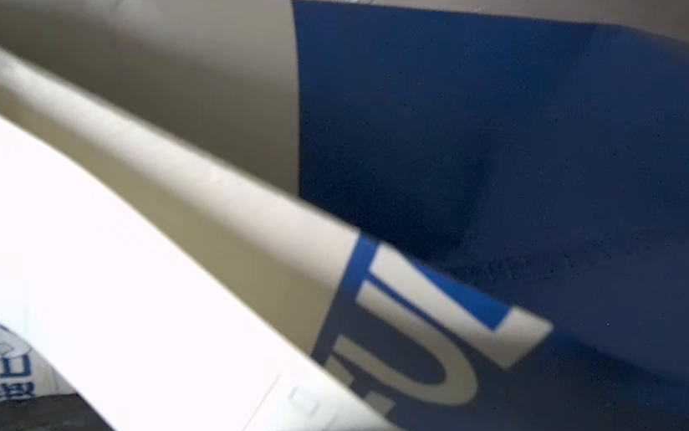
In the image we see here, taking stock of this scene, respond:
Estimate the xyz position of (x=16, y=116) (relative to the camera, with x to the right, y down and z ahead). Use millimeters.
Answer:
(-47, -14, 88)

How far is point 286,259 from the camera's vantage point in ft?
0.29

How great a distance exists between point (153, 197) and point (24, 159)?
0.067 ft

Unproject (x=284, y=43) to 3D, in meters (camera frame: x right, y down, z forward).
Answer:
(-0.011, -0.030, 0.107)

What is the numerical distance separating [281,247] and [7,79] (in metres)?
0.04

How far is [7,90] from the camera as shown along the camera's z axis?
0.288 feet

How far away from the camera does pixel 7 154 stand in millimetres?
93

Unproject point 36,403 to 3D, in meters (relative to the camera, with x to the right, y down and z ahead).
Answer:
(-0.078, 0.045, 0.164)

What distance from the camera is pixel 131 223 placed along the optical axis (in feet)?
0.29

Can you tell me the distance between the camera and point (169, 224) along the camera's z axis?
89 millimetres

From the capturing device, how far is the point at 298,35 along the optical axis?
107 mm

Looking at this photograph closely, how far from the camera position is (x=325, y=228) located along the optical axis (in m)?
0.08

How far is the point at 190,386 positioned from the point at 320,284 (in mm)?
28

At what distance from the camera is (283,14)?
0.348 feet

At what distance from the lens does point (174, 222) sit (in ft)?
0.29
